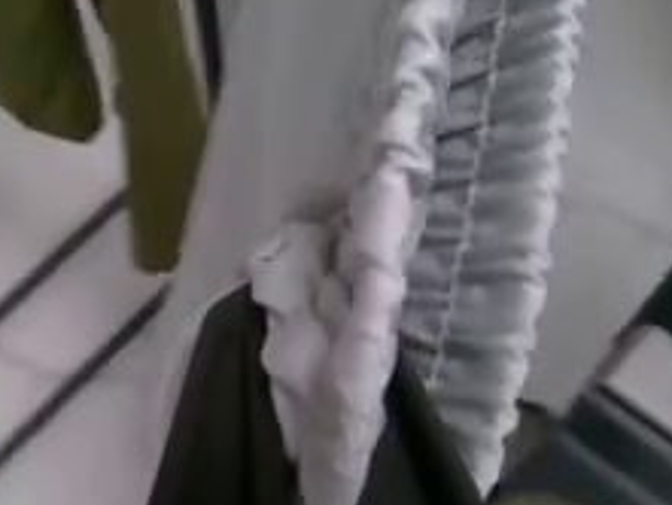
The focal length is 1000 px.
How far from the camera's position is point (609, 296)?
1.220m

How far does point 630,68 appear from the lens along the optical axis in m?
1.397

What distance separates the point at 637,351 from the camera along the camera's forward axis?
634 mm

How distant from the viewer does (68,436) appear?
1101mm

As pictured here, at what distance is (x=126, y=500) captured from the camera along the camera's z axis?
1.057 meters

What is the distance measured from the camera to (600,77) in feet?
4.561

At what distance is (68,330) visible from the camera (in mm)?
1174
